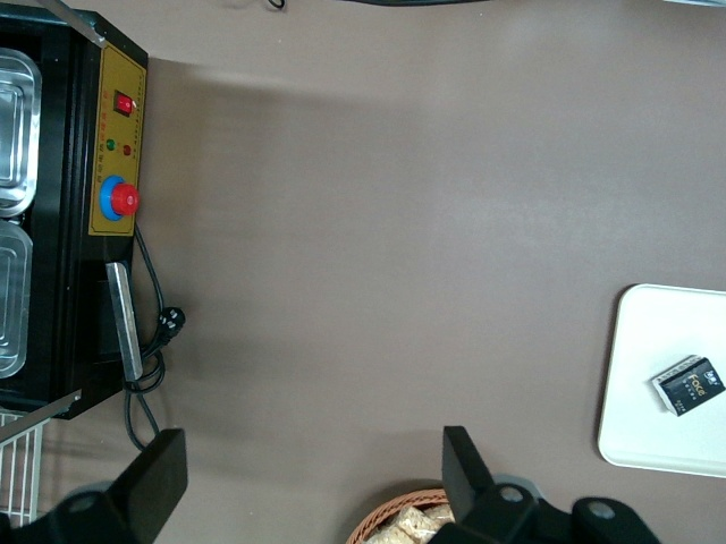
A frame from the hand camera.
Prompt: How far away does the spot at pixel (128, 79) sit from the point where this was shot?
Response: 53.0 centimeters

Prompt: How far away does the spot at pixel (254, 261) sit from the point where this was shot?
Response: 60.5 centimeters

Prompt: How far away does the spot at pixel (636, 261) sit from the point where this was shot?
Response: 59.0 centimeters

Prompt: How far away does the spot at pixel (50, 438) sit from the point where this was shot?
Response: 64.0 centimeters

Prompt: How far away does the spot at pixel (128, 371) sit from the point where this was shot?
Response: 54.4 centimeters

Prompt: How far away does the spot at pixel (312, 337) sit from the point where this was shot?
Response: 61.1 centimeters

